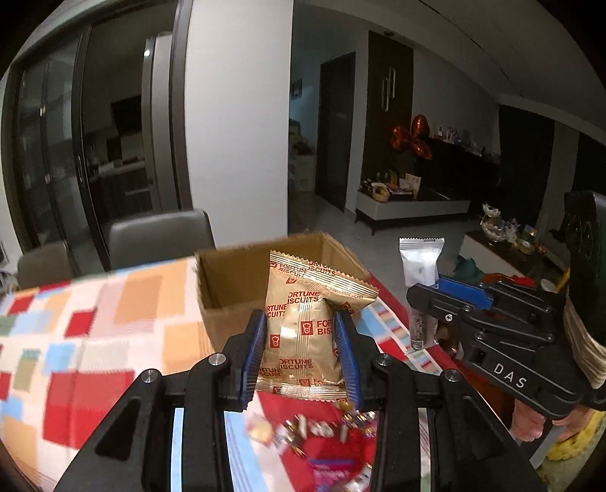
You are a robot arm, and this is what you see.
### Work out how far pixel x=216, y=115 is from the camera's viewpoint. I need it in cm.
102.6cm

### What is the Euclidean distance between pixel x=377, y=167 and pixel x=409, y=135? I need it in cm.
56.1cm

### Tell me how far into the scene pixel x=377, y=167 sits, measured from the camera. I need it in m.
2.386m

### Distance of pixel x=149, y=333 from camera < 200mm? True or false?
false

